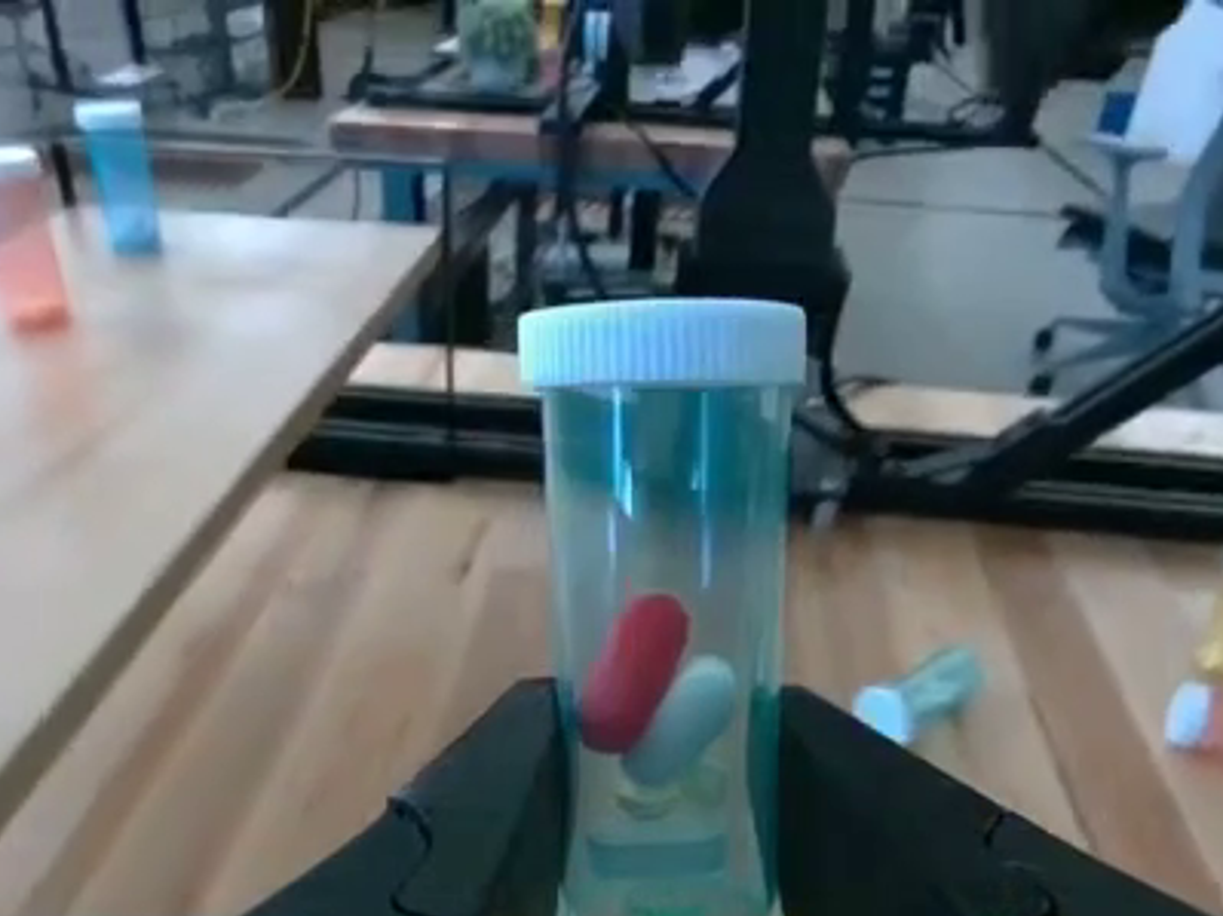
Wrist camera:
The white cap at column 648, row 341 — how long is it?

about 27 mm

Estimate the camera's range to the white cap at column 648, row 341.

about 87 mm

